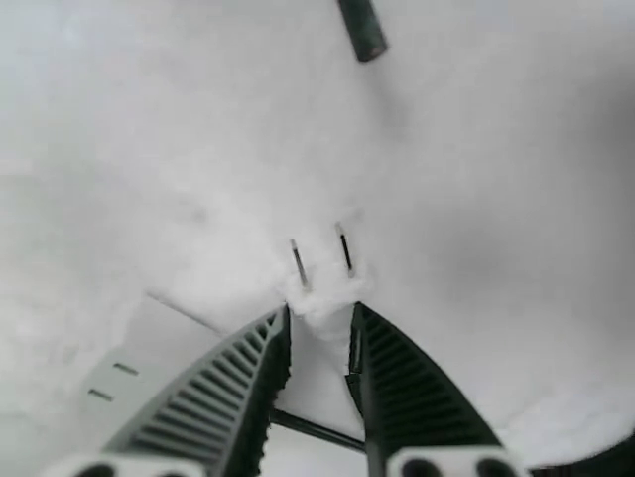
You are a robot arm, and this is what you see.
Between point (597, 439) and point (241, 115), the one that lies farther from the camera is point (597, 439).
Between point (241, 87) and point (313, 385), the object deeper in the scene is point (313, 385).
The camera depth at point (66, 87) is ten centimetres.
Along the camera's viewing axis, point (617, 403) is seventeen centimetres out.
In this image, the depth of point (548, 450) is roughly eighteen centimetres.
Point (313, 385) and point (66, 87) sit about eleven centimetres from each other.
